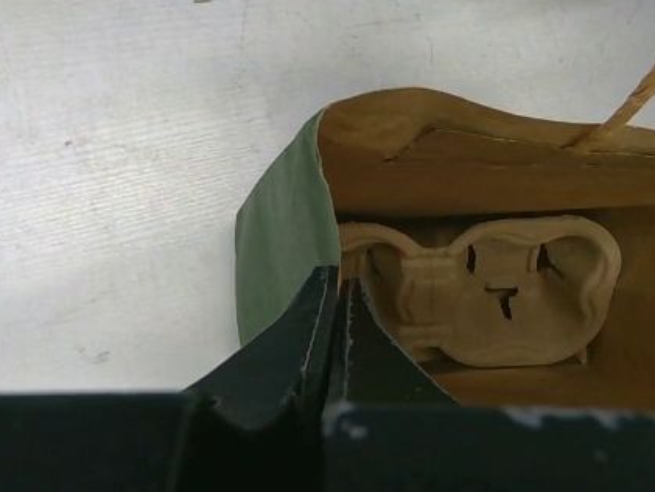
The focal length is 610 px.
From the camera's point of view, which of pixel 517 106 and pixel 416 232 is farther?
pixel 517 106

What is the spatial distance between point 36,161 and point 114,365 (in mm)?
131

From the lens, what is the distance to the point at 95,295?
37.7 centimetres

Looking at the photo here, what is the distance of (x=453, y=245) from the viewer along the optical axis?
311mm

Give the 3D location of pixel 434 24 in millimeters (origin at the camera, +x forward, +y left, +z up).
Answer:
(422, -76, 157)

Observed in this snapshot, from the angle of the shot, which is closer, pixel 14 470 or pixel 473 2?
pixel 14 470

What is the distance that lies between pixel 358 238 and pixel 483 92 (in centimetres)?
19.9

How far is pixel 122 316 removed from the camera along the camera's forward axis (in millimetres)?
380

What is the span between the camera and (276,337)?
101 mm

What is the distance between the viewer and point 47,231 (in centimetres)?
37.2

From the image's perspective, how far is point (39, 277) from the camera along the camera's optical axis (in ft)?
1.22

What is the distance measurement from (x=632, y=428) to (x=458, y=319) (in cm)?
30.4

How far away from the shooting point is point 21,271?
0.37 meters

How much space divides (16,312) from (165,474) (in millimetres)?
378

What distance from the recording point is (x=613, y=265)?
305 mm

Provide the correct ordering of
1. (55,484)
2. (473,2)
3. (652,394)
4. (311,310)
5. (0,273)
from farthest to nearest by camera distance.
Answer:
(473,2) > (0,273) > (652,394) > (311,310) > (55,484)

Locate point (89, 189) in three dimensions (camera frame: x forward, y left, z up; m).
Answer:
(0.377, 0.144, 0.035)

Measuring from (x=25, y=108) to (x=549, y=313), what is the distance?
32.7cm

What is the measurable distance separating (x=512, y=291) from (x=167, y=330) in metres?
0.21

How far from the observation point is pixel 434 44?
1.384 ft

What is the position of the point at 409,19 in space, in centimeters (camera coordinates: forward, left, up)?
(41.9, -5.8, 15.9)

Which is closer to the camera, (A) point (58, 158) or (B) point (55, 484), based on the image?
(B) point (55, 484)

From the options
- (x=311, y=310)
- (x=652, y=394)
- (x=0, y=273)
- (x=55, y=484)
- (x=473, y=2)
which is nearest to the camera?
(x=55, y=484)
